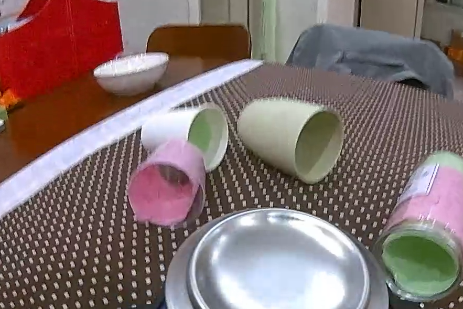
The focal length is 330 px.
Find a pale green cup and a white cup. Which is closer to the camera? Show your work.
Pale green cup: pixel (295, 136), depth ≈ 29.8 cm
White cup: pixel (202, 127), depth ≈ 35.6 cm
Depths: 29.8 < 35.6
Closer to the camera: pale green cup
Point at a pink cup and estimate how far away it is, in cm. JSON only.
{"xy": [167, 186], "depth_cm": 30.7}
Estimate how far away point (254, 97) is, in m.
0.56
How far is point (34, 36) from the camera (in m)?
0.61
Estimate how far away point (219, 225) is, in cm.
9.9
